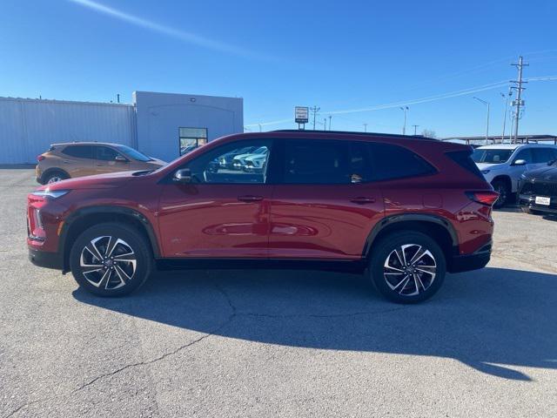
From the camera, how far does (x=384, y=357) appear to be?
315 centimetres

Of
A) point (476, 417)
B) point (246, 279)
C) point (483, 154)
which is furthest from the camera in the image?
point (483, 154)

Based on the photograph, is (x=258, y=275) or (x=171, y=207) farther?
(x=258, y=275)

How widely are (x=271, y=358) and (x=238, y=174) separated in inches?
77.2

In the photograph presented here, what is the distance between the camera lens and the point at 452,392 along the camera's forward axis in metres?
2.72

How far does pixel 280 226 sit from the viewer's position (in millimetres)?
4070

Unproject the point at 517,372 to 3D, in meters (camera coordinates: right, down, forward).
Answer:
(1.87, 1.28, 3.00)

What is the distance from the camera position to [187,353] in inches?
123

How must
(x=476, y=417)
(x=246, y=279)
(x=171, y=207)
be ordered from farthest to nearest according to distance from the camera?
(x=246, y=279), (x=171, y=207), (x=476, y=417)

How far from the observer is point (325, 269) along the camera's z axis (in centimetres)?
419

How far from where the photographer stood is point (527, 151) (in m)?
11.9

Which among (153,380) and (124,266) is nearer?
(153,380)

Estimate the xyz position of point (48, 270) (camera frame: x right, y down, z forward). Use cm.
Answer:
(-300, 80, 499)

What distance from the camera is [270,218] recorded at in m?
4.05

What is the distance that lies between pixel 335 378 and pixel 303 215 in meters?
1.69

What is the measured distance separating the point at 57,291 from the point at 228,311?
202cm

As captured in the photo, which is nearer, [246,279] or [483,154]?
[246,279]

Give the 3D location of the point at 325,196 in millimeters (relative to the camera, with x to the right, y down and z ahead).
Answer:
(490, -133, 4035)

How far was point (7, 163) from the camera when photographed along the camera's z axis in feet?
91.4

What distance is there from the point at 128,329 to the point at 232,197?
1.60m

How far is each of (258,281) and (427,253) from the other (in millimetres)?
2019

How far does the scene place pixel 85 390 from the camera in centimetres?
263

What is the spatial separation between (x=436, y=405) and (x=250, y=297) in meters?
2.21
